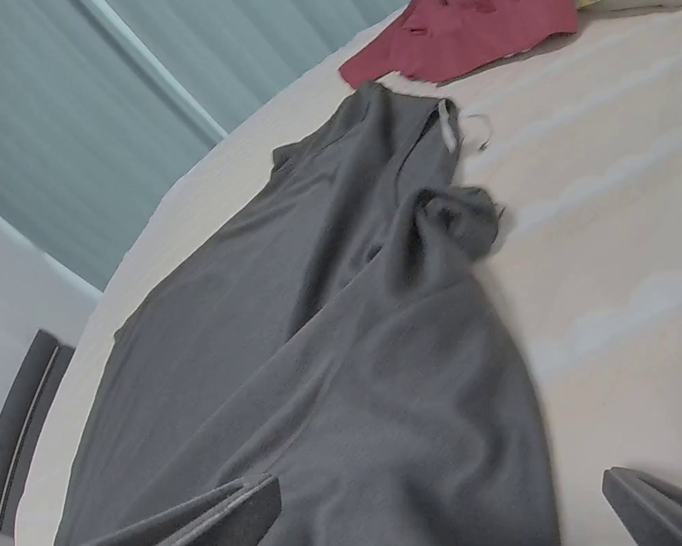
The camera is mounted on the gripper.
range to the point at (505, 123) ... 22.9cm
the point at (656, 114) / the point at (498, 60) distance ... 20.1cm
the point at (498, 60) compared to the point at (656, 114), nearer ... the point at (656, 114)
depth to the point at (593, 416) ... 9.2cm
